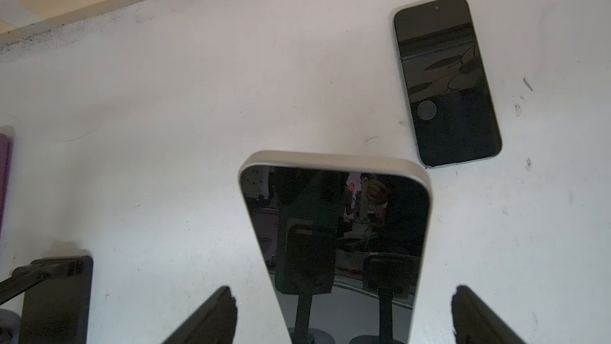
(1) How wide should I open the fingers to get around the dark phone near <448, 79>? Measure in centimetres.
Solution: Just about 7.4 centimetres.
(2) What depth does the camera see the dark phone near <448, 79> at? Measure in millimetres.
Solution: 251 millimetres or so.
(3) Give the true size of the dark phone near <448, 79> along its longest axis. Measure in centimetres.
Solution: Around 15.2 centimetres, longest side.
